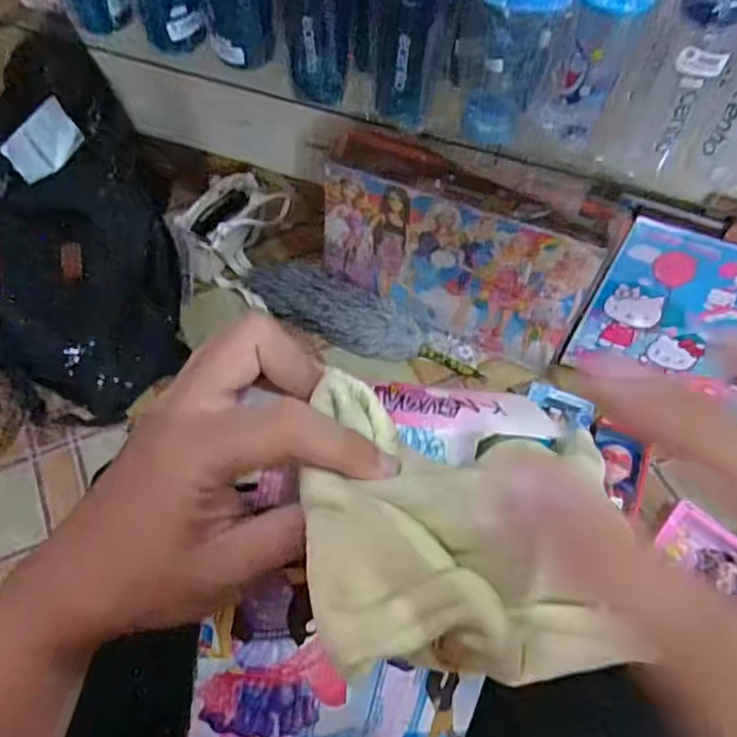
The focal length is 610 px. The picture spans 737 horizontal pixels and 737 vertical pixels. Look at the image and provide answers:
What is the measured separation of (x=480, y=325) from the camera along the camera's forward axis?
3.830 feet

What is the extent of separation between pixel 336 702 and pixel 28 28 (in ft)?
3.947

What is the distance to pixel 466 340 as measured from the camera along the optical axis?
1203mm

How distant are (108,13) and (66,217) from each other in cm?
51.7

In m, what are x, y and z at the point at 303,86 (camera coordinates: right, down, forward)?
(-0.077, -0.333, 0.718)

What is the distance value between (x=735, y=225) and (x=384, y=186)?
1.801ft

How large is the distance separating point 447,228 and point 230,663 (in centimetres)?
88.0

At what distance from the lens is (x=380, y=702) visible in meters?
0.289

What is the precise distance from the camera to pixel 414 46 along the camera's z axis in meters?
0.641

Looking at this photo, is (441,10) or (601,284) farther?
(601,284)

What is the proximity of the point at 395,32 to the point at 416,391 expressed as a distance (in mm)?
513

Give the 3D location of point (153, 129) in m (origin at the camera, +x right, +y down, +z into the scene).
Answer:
(-0.430, -0.478, 1.216)

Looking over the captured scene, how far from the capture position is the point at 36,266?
3.843ft

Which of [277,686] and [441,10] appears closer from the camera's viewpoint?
[277,686]

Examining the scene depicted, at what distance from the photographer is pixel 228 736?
0.282m

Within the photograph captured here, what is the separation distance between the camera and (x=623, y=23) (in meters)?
0.579

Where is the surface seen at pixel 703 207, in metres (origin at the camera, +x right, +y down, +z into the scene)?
(0.519, -0.250, 0.943)

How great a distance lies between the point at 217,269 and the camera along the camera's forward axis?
1297 mm

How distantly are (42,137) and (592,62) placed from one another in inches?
37.93

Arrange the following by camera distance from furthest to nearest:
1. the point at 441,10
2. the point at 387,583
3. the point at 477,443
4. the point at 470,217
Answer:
1. the point at 470,217
2. the point at 441,10
3. the point at 477,443
4. the point at 387,583

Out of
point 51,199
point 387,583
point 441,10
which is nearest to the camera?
point 387,583

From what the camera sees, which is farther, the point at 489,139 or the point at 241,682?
the point at 489,139

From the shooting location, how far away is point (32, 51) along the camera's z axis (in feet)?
3.486
